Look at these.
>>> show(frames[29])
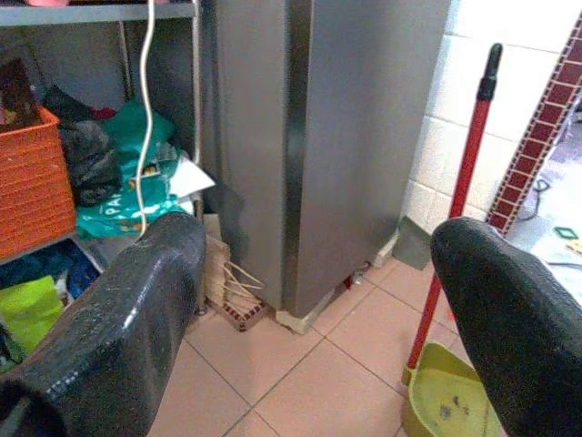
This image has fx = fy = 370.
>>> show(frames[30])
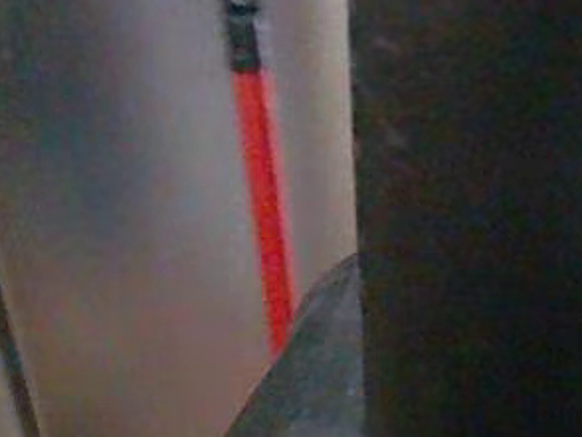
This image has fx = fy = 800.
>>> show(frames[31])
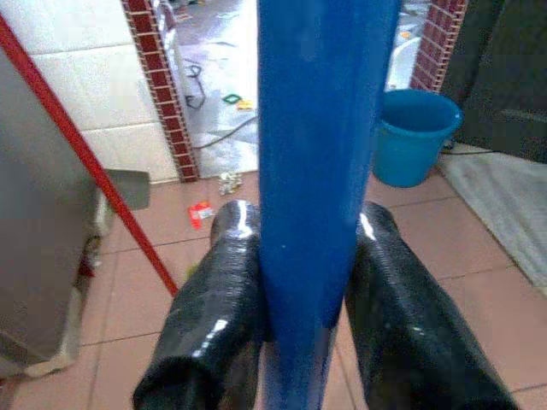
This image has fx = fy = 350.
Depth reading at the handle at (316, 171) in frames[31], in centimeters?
Its depth is about 5.6cm.
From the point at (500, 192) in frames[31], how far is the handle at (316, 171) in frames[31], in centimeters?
132.5cm or so.
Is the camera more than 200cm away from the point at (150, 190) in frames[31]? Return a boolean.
False
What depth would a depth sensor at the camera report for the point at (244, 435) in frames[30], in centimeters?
I'd estimate 6.7cm.
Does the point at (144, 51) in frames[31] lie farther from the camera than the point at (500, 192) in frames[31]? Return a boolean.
False
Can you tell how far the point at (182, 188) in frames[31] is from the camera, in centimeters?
I'd estimate 122.6cm.
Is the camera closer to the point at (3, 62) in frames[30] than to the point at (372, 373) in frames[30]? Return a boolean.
False
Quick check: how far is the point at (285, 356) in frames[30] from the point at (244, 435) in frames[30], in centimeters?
Looks like 0.9cm.
